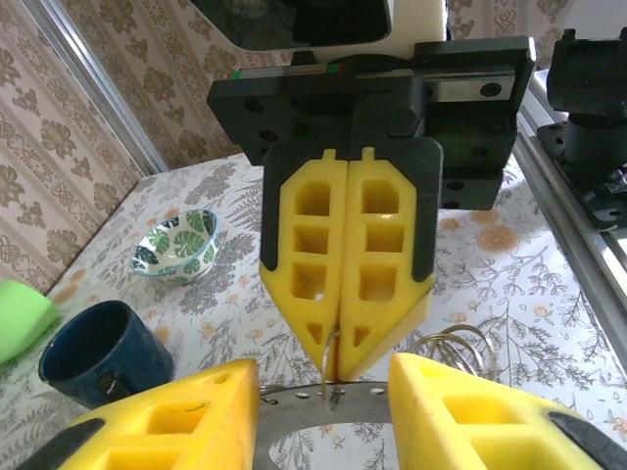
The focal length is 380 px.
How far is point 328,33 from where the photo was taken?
0.350 feet

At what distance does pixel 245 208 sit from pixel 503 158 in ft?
1.646

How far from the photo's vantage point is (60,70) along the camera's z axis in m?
0.697

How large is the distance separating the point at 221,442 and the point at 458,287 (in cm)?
33.7

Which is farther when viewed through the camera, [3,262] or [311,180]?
[3,262]

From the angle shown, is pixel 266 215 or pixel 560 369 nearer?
pixel 266 215

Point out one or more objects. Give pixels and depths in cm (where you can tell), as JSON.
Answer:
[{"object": "small patterned bowl", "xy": [177, 245], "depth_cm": 53.9}, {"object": "dark blue mug", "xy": [98, 353]}, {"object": "flat grey keyring", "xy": [298, 410]}]

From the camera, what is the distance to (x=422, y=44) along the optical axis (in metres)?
0.118

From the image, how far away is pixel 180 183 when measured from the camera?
2.464 feet

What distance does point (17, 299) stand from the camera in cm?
47.8

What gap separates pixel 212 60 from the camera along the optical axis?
706mm

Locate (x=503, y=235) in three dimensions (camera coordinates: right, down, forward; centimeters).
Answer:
(19.4, 0.0, 39.7)

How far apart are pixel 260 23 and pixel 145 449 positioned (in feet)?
0.340

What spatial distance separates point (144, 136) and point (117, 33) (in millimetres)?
206

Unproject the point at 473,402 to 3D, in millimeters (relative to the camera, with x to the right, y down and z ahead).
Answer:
(29, 31, 71)

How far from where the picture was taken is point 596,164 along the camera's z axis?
1.296 ft

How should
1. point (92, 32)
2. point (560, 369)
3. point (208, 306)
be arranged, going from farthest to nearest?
point (92, 32), point (208, 306), point (560, 369)

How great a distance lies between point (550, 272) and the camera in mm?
346
